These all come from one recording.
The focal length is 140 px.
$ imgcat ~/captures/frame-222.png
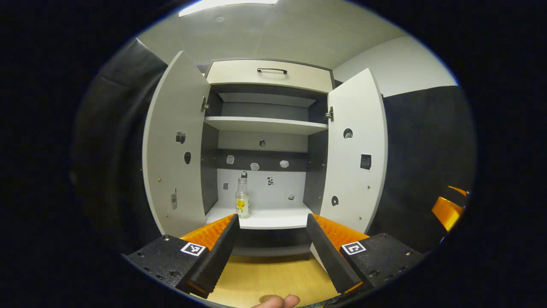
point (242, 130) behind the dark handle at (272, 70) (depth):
26.0 cm
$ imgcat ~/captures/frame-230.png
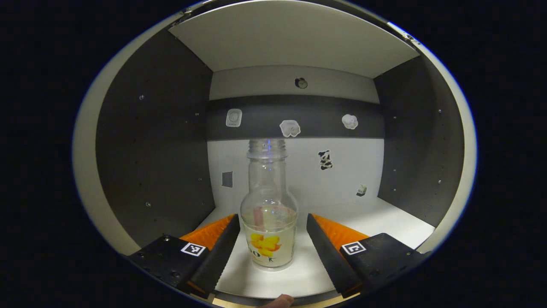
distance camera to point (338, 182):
30.7 cm
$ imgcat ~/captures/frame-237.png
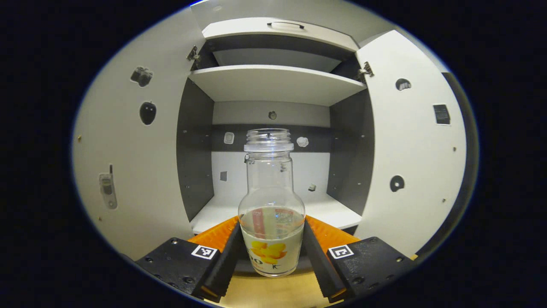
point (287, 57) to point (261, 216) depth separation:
26.9 cm
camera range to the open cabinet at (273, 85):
36.0 cm
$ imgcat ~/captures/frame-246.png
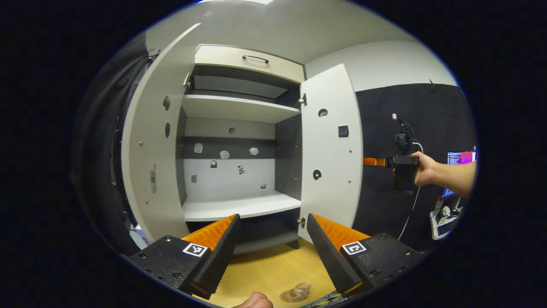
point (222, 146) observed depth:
64.1 cm
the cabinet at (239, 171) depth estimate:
67.5 cm
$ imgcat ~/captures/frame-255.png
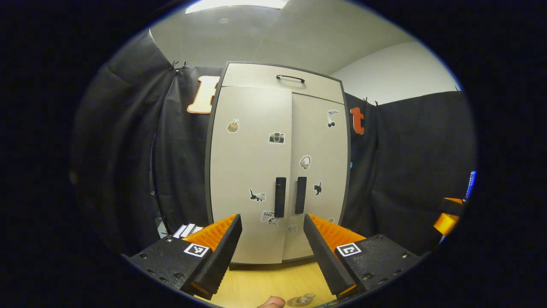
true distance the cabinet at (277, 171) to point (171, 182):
65.5 cm
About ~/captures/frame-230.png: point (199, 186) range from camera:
26.1 cm
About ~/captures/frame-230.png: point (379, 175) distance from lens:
30.3 cm
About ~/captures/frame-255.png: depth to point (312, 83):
46.8 cm
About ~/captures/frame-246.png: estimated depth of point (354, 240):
7.3 cm
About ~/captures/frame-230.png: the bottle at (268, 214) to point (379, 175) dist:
36.9 cm
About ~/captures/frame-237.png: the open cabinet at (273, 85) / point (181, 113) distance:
27.3 cm
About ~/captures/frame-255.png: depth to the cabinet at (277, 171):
42.0 cm
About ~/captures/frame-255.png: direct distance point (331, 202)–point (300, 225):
15.5 cm
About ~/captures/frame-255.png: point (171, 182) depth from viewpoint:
63.1 cm
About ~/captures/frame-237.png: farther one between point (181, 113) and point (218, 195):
point (218, 195)
